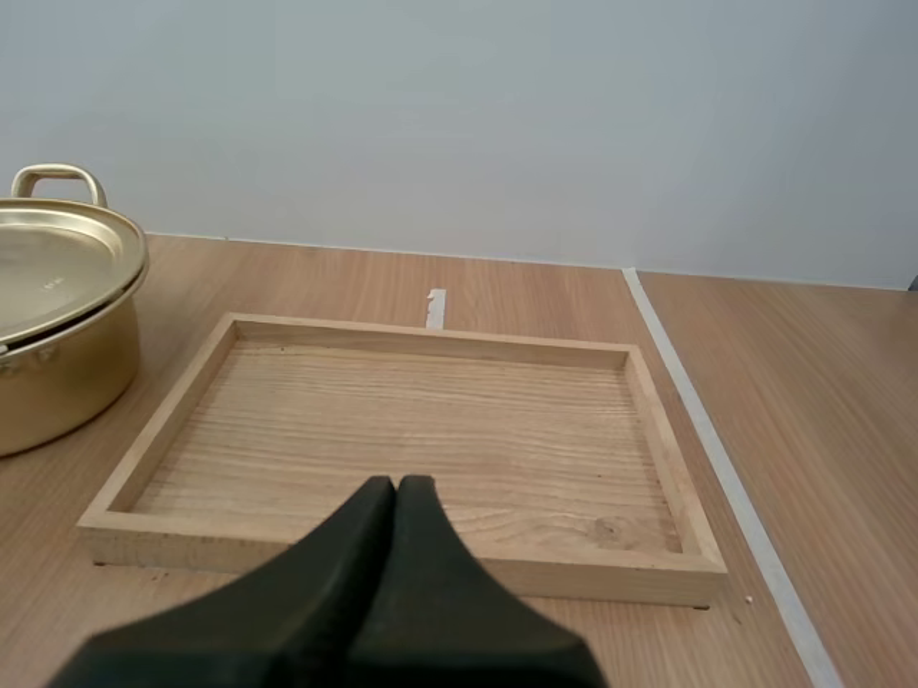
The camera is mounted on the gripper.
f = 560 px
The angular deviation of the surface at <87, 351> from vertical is 16°.
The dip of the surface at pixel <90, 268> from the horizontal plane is 8°.
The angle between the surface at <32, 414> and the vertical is 13°.
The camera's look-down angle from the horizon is 35°.
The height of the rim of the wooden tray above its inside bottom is 16 mm.
